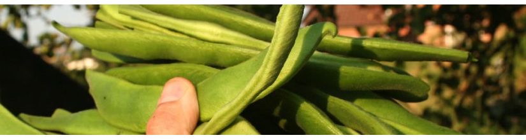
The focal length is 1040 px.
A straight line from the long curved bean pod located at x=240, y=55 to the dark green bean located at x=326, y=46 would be 0.051 m long.
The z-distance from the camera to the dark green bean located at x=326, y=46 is 0.515 m.
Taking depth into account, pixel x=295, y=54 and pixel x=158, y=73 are 0.105 m apart.
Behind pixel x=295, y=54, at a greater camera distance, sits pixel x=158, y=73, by 0.082 m.
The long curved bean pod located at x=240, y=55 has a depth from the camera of 0.485 m.
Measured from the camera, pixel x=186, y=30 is 0.519 m away.
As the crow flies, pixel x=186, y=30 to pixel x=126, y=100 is 0.049 m.
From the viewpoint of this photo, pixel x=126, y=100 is 0.497 m away.
